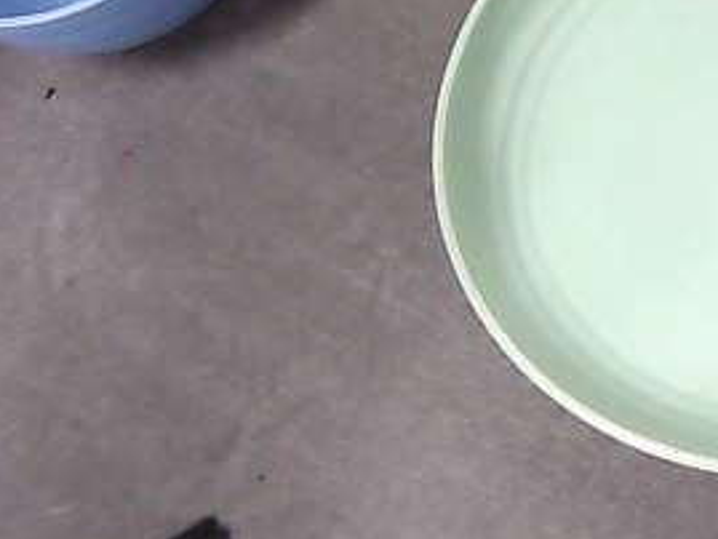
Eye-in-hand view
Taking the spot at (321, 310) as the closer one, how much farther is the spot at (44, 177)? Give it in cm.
It's 6.0 cm farther away.
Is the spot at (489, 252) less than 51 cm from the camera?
Yes.
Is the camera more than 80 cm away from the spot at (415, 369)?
No.
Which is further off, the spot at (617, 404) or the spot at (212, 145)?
The spot at (212, 145), it's more distant.
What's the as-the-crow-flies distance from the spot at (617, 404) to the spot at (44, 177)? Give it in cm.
Roughly 22.2 cm.
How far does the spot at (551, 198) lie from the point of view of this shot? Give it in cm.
The camera is 35.3 cm from the spot at (551, 198).
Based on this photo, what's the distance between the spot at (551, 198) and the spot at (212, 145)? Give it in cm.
About 12.2 cm.
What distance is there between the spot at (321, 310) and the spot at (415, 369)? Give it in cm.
That's roughly 3.7 cm.
